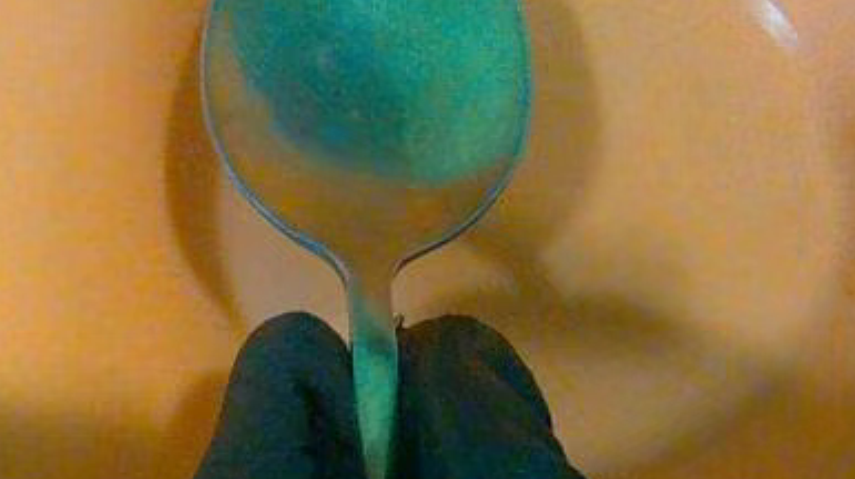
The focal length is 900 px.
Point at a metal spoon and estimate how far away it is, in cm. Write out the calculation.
Position in the image: (367, 38)
Opposite edges: (268, 221), (531, 106)
Size in pixels = √((531 - 268)² + (221 - 106)²) = 287 px
Actual size ≈ 4.0 cm
Distance from the camera = focal length × actual size / size in pixels = 900 × 4.0 / 287 = 12.5 cm
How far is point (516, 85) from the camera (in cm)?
12.3
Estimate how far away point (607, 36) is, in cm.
13.6
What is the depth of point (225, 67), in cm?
11.8
